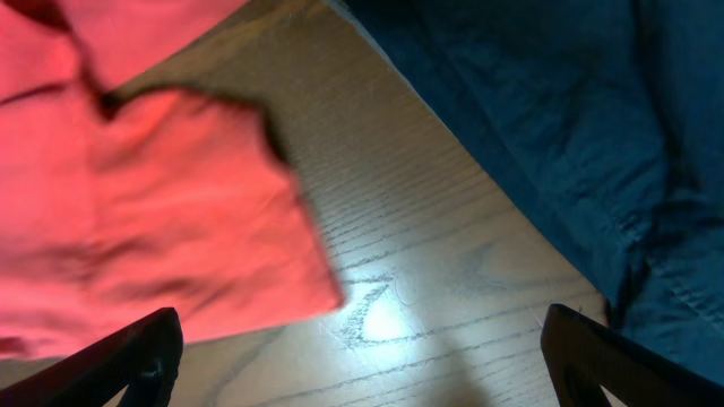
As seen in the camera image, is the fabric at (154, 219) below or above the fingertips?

above

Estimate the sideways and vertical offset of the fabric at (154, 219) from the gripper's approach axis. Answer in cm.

left: 14.7, down: 4.9

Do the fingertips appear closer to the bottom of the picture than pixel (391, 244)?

yes

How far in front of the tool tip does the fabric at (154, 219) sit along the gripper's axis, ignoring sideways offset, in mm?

158

